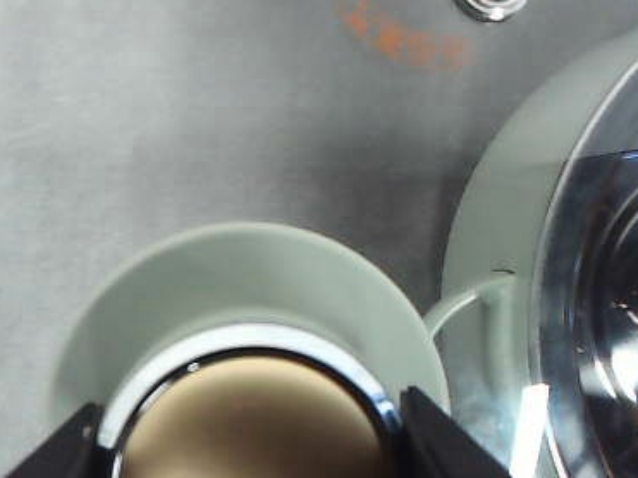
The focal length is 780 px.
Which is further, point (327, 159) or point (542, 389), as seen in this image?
point (327, 159)

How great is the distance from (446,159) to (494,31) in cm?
6.6

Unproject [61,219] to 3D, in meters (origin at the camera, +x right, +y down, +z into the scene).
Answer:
(-0.129, -0.010, 0.382)

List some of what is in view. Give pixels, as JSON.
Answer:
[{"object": "glass lid", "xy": [36, 162]}]

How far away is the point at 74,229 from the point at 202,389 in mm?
299

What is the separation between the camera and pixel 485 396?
0.870 feet

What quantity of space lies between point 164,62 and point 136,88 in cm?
1.9

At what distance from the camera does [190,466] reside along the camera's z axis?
104 millimetres

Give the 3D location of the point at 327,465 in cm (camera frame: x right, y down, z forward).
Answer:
(0.1, 3.0, 10.6)

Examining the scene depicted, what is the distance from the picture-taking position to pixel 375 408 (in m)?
0.108

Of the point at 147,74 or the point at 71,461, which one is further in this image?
the point at 147,74

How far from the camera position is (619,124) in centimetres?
25.0

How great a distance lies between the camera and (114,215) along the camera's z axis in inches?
15.05

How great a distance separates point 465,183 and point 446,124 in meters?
0.030

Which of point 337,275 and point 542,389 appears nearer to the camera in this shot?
point 337,275

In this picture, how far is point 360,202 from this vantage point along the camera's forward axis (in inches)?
15.11

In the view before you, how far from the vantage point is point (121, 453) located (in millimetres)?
106

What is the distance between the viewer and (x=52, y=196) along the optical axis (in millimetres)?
382
